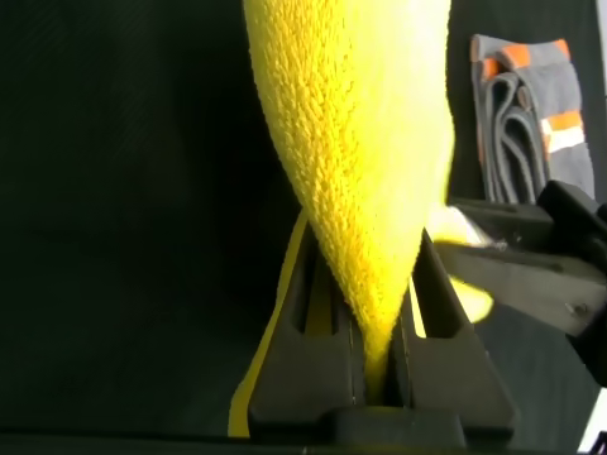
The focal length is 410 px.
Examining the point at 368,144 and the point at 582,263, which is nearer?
the point at 368,144

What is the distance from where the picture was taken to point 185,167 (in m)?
0.149

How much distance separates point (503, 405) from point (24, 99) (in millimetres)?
139

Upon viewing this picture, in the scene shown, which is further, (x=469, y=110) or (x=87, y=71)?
(x=469, y=110)

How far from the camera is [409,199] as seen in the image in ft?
0.247

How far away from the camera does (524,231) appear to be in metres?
0.199

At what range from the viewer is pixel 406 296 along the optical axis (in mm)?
83

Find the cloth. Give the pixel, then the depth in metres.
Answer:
[354, 114], 0.070 metres

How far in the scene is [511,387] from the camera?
345 mm

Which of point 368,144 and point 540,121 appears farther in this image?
point 540,121

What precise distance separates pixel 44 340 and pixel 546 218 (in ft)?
0.730

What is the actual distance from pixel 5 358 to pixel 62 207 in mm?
44

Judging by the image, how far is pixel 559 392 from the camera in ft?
1.420

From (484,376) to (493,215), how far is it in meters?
0.143

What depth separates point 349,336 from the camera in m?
0.079

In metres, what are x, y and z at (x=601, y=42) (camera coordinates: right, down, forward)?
(0.480, -0.299, 0.637)

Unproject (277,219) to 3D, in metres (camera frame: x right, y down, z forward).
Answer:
(-0.011, -0.004, 0.176)

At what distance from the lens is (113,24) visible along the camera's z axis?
133mm
